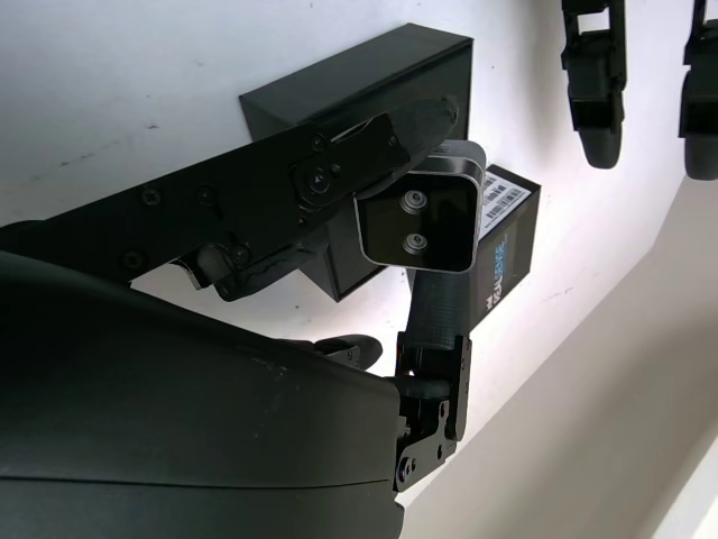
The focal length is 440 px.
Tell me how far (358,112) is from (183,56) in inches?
2.46

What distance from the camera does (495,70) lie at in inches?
10.60

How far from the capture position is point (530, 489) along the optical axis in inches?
25.54

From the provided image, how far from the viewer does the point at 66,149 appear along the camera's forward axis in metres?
0.139

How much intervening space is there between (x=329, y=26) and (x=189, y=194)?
137mm

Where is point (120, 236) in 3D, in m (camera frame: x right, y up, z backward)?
(-0.039, 0.005, -0.069)

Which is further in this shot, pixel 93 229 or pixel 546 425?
pixel 546 425

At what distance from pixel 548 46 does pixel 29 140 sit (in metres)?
0.300

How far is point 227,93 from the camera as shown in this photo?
165 millimetres

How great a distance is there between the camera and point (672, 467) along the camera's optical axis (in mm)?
634

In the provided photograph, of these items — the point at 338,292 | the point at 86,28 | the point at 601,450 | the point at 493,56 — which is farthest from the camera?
the point at 601,450

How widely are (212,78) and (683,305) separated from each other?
2.857ft

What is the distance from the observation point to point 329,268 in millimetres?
180

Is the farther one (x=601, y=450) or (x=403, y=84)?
(x=601, y=450)

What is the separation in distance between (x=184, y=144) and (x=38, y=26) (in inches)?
2.05

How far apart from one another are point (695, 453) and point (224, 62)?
0.799 metres

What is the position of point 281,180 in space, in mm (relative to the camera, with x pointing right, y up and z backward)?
(-17, 18, -87)

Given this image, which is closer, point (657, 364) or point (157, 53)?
point (157, 53)

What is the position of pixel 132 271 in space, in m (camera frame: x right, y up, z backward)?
(-0.038, 0.000, -0.071)

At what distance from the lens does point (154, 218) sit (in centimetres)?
7.2

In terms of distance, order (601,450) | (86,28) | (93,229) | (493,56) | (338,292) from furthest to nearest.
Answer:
(601,450), (493,56), (338,292), (86,28), (93,229)

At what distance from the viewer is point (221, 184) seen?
0.260ft

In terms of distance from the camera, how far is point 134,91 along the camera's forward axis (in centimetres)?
14.4
